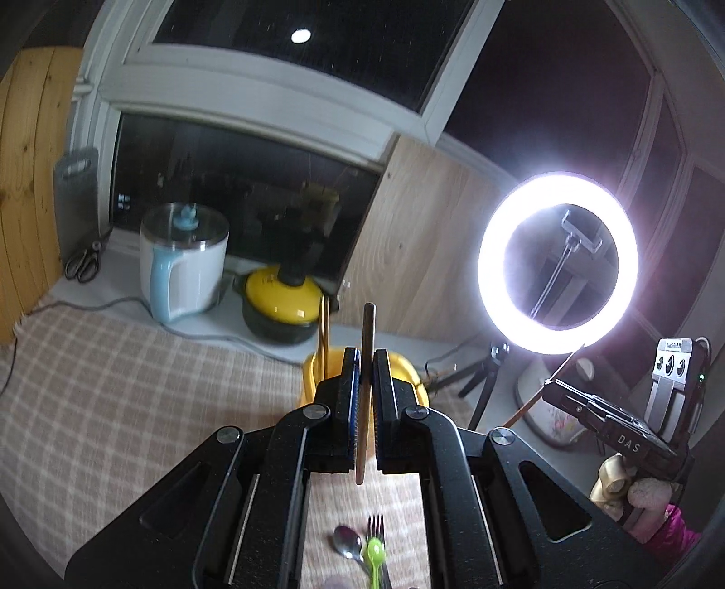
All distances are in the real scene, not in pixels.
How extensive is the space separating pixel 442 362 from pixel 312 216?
0.459 m

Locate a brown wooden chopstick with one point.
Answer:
(368, 331)

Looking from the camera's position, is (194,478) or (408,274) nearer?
(194,478)

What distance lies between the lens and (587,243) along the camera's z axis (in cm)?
28.5

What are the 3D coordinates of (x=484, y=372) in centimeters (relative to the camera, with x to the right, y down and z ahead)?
(20.2, 14.4, 42.3)

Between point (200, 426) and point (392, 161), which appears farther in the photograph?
point (392, 161)

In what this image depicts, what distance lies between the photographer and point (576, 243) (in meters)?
0.297

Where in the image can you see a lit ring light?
(558, 267)

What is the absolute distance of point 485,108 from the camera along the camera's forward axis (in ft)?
1.656

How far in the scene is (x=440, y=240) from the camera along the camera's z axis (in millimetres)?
576

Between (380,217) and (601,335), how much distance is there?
0.448 m

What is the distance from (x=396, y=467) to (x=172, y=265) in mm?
409

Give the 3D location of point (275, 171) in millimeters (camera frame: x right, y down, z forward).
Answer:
(-184, -239, 525)

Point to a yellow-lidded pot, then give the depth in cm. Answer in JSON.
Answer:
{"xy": [281, 304], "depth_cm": 44.2}

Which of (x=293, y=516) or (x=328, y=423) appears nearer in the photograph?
(x=293, y=516)

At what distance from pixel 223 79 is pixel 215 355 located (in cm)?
48.1

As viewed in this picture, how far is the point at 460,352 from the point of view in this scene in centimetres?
71.5

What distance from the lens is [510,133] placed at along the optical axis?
0.548m

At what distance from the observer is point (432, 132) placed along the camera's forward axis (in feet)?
1.596

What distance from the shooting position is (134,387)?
0.276m
